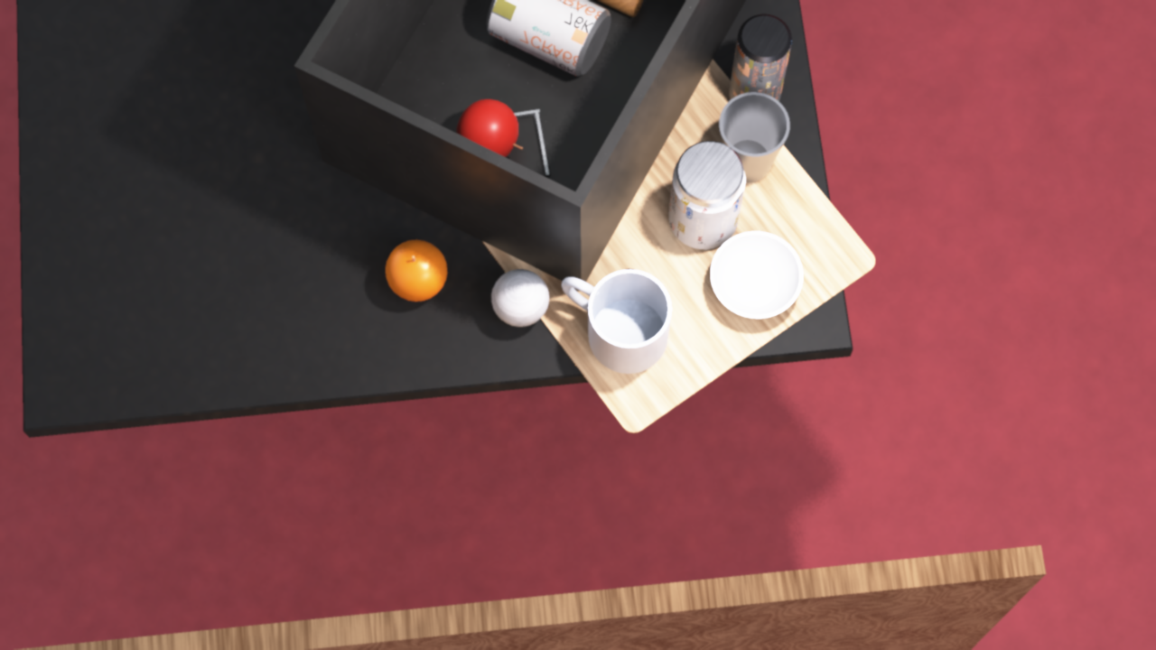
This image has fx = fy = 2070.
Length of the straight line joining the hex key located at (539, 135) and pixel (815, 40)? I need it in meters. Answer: 0.92 m
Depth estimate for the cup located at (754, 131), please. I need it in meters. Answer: 2.11 m
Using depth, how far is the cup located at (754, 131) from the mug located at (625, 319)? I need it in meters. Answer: 0.24 m
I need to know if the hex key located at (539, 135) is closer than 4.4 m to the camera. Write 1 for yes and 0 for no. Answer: 1
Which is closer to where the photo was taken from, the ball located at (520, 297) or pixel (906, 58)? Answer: The ball located at (520, 297)
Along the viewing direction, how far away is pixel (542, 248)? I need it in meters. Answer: 2.02 m
